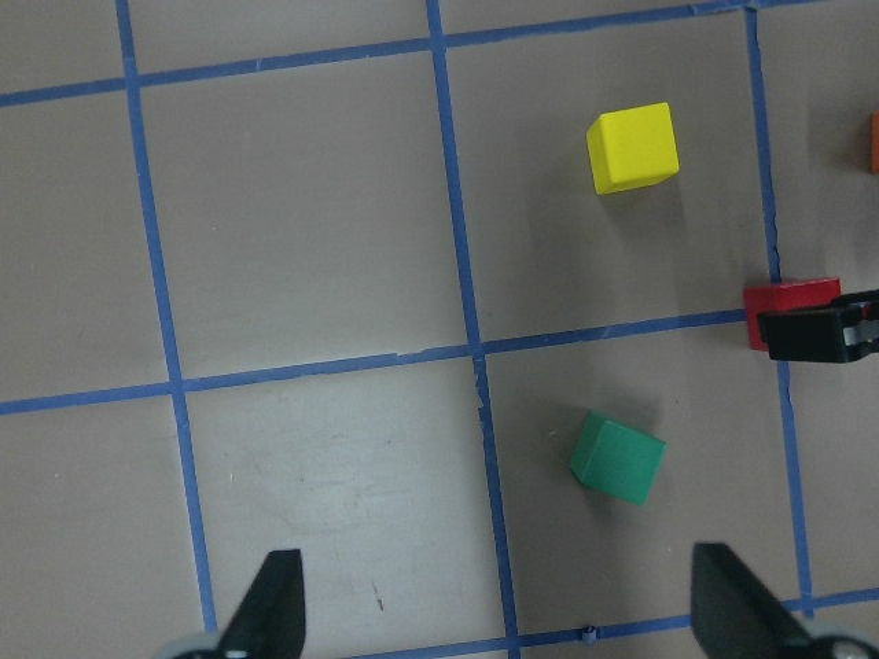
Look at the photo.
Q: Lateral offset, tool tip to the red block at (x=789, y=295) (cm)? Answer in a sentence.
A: The side offset from the fingertips to the red block at (x=789, y=295) works out to 23.4 cm right.
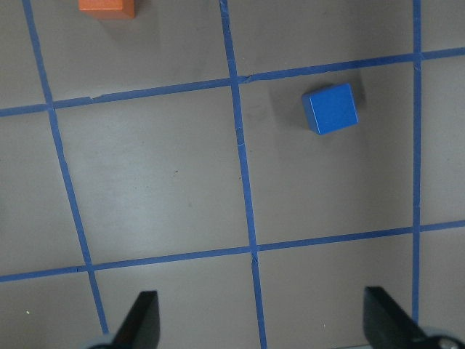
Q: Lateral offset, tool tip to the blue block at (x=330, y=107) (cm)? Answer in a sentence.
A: The side offset from the fingertips to the blue block at (x=330, y=107) works out to 10.1 cm right.
